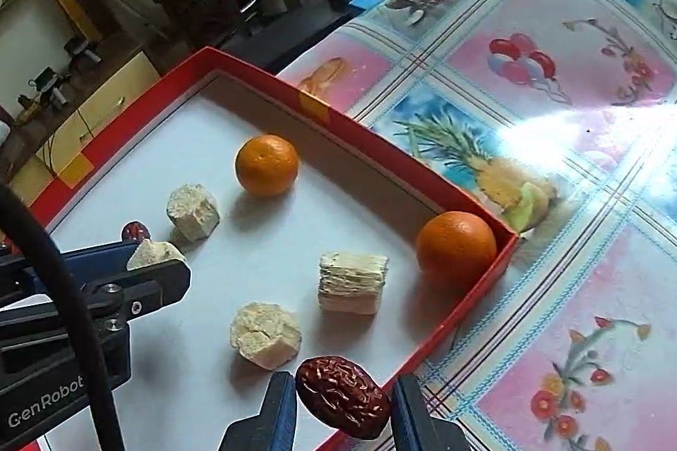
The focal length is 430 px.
To pick up the firm round fruit at x=269, y=157, how wide is it across in centimeters? -> 3.3
I need the width of the beige crumbly chunk at x=264, y=332. Give it in centimeters. -> 3.2
Quick one: depth of the date at x=338, y=391 in centimeters? -> 11.7
